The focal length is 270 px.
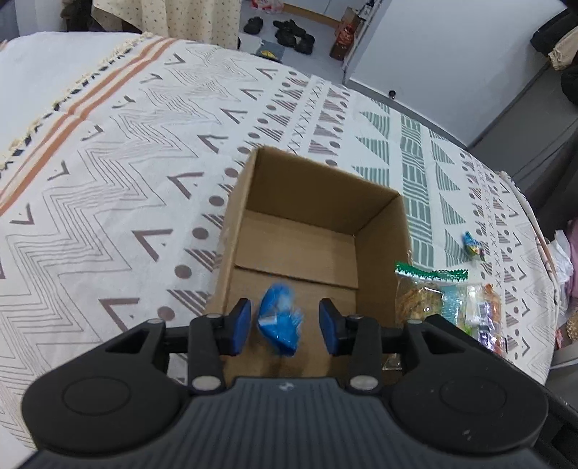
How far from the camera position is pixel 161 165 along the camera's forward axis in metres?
0.30

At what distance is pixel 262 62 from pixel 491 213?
600 millimetres

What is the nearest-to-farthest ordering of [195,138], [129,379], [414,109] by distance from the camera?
1. [129,379]
2. [195,138]
3. [414,109]

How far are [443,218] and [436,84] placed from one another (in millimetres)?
1263

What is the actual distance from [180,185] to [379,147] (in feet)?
1.14

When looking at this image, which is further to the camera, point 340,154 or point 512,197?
point 512,197

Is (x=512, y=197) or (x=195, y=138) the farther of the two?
(x=512, y=197)

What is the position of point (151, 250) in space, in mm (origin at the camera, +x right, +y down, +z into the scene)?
(-138, 11, 254)

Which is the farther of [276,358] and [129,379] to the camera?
[276,358]

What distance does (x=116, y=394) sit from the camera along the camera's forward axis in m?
0.05

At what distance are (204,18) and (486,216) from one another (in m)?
0.86

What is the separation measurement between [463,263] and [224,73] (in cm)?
55.0

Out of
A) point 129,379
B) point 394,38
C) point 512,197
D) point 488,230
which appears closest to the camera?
point 129,379

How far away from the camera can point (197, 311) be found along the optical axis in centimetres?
24.1

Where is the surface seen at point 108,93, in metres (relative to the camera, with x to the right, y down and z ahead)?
(-0.311, -0.259, 0.343)

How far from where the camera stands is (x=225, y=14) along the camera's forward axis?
1.871ft

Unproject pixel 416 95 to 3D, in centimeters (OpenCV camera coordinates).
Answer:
(76.0, -84.5, 125.9)

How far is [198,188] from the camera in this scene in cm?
30.2

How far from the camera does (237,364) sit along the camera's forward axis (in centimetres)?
22.4

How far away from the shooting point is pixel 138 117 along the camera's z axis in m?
0.33

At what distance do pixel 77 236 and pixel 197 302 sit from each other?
0.16m

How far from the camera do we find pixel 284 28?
1418 millimetres

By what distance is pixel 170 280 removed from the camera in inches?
9.70
